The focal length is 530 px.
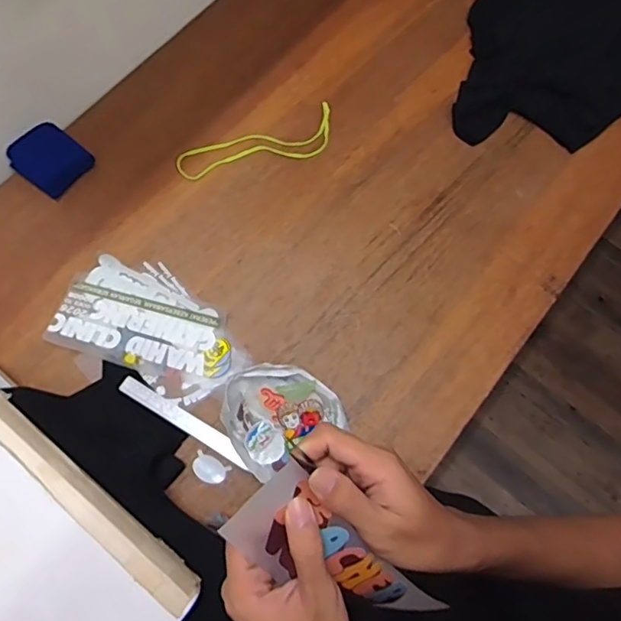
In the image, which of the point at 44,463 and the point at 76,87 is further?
the point at 76,87

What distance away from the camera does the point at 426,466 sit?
2.710ft

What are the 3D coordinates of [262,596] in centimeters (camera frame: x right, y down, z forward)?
(-2.9, 17.0, 31.3)

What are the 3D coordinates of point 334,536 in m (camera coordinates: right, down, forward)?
(0.015, 0.141, 0.329)

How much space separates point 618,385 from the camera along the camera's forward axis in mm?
1731

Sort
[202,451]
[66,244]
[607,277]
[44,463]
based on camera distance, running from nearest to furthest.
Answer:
[44,463], [202,451], [66,244], [607,277]

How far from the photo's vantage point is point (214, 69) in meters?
1.066

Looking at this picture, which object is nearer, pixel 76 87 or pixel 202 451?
pixel 202 451

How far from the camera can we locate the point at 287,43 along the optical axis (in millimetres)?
1085

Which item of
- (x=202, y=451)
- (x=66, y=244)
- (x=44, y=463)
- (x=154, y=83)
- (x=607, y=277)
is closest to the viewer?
(x=44, y=463)

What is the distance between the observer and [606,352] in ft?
5.776

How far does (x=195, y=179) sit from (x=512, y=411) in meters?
1.226

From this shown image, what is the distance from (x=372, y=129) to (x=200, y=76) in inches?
14.22

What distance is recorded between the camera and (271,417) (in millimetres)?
810

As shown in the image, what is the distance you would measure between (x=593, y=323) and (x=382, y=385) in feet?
4.149

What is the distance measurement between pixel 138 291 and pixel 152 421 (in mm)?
223

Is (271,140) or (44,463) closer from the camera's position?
(44,463)

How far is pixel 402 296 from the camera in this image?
906 mm

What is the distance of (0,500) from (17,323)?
0.344m

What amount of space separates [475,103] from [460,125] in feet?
0.162

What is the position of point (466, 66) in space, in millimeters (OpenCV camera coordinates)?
(310, -487, 1062)

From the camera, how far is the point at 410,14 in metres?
1.113

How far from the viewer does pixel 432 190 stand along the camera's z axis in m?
0.971
